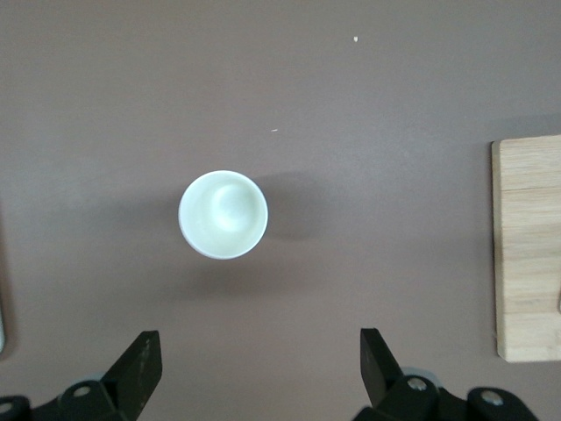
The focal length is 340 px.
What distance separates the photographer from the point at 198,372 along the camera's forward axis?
15.42 inches

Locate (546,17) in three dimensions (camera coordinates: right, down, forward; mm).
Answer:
(269, -198, 345)

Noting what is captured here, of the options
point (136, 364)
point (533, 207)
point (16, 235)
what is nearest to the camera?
point (136, 364)

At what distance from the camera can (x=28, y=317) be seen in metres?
0.40

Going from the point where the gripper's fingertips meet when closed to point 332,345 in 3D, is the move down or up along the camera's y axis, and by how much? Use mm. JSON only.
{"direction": "down", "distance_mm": 91}

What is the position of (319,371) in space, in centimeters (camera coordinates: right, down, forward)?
(4.2, 18.2, 38.5)

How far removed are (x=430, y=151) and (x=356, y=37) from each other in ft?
0.47

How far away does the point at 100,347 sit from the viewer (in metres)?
0.40

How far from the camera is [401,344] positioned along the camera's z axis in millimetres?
379

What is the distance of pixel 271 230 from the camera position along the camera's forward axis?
1.231 feet

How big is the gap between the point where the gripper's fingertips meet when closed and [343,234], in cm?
22.5

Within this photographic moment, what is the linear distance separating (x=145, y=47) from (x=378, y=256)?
1.114ft

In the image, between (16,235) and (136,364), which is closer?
(136,364)

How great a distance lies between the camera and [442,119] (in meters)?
0.36

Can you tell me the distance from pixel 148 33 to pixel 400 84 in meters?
0.28

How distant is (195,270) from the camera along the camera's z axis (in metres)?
0.38

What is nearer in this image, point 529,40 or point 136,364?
point 136,364

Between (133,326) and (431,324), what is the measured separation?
0.34 metres

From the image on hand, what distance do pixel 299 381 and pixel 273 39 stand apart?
0.38m

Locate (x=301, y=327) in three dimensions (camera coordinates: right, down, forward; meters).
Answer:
(0.021, 0.130, 0.382)

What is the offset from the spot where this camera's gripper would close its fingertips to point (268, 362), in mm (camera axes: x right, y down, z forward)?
(-5, 113, 223)

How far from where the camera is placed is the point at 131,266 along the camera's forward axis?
0.39 meters

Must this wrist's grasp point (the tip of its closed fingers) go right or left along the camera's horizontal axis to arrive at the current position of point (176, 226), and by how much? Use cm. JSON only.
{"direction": "left", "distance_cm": 10.8}

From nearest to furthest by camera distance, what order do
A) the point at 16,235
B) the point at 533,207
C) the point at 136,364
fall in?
the point at 136,364 < the point at 533,207 < the point at 16,235

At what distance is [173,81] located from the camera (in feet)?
1.20

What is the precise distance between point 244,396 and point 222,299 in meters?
0.12

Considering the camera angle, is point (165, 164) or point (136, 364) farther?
point (165, 164)
